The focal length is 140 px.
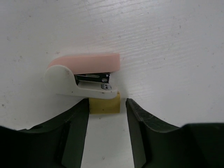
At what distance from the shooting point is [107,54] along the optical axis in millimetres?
118

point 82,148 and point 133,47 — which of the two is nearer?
point 82,148

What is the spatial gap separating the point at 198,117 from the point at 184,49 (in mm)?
90

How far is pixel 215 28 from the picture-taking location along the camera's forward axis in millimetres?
139

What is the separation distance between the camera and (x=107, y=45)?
0.440 feet

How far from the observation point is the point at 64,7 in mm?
121

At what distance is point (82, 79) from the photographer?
0.402ft

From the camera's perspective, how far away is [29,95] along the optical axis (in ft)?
0.467

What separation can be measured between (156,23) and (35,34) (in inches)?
4.53

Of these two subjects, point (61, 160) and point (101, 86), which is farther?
point (101, 86)

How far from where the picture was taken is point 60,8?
0.121 meters

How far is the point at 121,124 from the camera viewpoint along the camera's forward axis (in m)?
0.164

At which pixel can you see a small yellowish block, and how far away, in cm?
(104, 105), 14.1 cm

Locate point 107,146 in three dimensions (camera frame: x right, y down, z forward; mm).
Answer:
(-6, 77, 172)

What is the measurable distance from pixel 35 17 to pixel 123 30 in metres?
0.080

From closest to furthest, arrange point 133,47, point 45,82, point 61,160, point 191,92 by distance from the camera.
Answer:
point 61,160 → point 45,82 → point 133,47 → point 191,92

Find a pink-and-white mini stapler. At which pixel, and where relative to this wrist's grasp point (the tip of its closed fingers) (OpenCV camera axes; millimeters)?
[84,73], offset (-19, -27, -32)

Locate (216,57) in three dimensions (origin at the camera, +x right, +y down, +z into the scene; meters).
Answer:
(0.114, -0.032, 0.149)

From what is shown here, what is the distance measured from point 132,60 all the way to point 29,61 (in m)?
0.102
